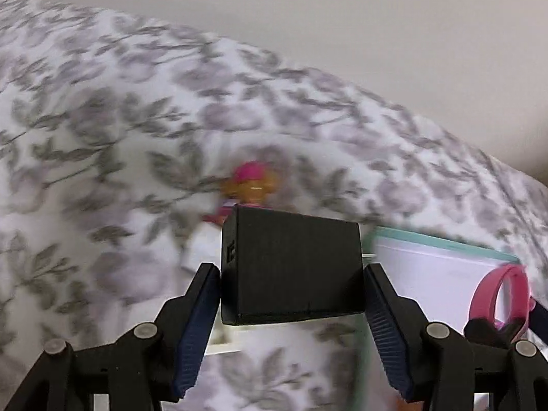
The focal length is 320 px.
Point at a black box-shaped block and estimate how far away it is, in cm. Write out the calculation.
Pixel: (292, 266)
Edge pixels: (291, 213), (293, 322)
Apparent size = √((293 − 291)² + (322 − 213)²) = 109 px
Physical size ≈ 3.8 cm
Depth = focal length × physical size / apparent size = 320 × 3.8 / 109 = 11.2 cm
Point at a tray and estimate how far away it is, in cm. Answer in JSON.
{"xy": [439, 248], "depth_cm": 30.8}
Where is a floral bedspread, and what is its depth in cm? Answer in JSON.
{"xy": [32, 197], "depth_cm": 22.8}
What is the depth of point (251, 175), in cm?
26.7
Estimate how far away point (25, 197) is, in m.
0.224
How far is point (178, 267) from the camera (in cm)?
24.5
